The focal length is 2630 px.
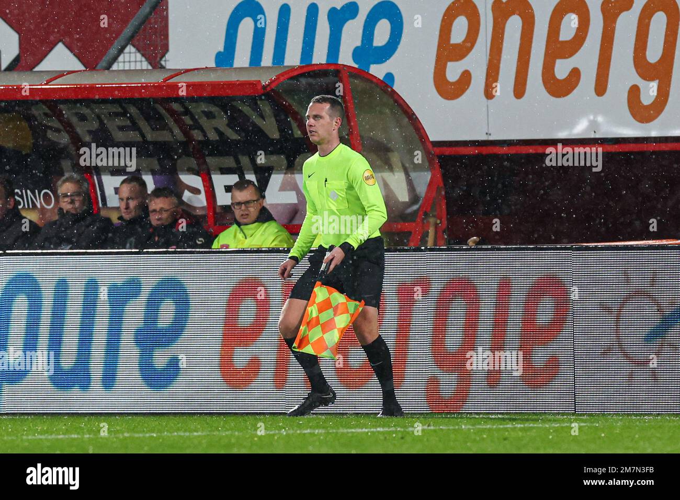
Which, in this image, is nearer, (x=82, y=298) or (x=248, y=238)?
(x=82, y=298)

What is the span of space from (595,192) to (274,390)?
34.0 ft

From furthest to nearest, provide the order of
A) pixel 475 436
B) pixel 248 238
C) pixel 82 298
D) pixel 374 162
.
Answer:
1. pixel 374 162
2. pixel 248 238
3. pixel 82 298
4. pixel 475 436

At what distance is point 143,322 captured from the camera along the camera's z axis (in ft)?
48.2

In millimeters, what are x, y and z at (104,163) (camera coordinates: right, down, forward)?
(-2092, -768, 23312)

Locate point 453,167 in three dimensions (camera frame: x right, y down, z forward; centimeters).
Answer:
(104, -75, 2392)

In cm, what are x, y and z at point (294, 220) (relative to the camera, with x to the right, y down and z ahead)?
(-38, -25, 2217)

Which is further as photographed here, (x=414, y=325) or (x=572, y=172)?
(x=572, y=172)

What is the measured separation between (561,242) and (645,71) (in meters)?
1.76

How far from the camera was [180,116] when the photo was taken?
2191 cm

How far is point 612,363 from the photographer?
14.2m

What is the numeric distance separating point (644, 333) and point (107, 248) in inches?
262

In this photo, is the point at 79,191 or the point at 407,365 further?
the point at 79,191

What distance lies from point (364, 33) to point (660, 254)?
402 inches

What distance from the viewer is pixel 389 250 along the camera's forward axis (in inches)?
569

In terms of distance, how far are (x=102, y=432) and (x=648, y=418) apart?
9.46 ft

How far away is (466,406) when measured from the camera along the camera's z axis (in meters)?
14.3

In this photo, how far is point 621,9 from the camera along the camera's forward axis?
80.1ft

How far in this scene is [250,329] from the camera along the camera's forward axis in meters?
14.6

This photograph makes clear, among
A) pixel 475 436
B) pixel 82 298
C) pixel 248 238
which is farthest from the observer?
pixel 248 238

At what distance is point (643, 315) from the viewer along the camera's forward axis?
14.2m

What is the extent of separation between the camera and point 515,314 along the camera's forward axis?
14242mm

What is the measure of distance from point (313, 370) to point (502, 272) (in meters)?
1.21
